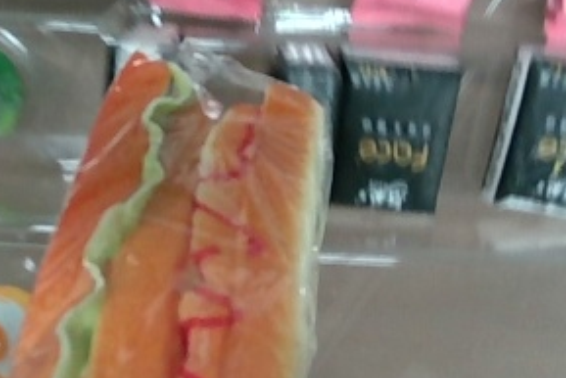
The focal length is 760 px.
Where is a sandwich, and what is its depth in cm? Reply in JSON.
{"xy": [175, 304], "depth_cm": 11.8}
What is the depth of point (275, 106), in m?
0.161
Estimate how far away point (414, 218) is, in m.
0.361
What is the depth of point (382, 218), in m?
0.360
